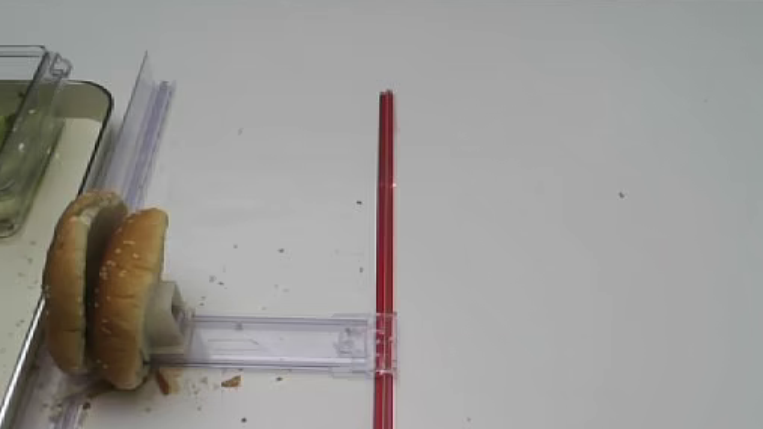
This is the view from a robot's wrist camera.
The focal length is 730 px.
The width of the plain sesame bun seen at <130, 276> is 2.6 centimetres.
From one end to the other, the plain sesame bun seen at <130, 276> is roughly 8.5 centimetres.
The distance separating the unpatched bun seen at <89, 220> and the plain sesame bun seen at <130, 276> is roughly 3.3 centimetres.
